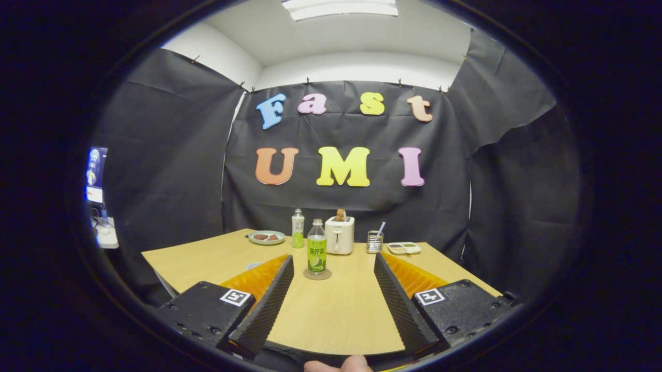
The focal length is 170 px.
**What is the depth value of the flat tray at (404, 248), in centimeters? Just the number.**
66.5

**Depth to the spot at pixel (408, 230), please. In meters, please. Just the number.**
0.913

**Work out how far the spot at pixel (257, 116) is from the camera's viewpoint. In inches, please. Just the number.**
44.8

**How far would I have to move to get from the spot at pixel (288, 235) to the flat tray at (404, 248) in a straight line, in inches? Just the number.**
27.1

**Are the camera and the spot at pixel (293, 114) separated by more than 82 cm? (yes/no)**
yes

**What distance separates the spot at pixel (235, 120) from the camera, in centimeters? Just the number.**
112.4

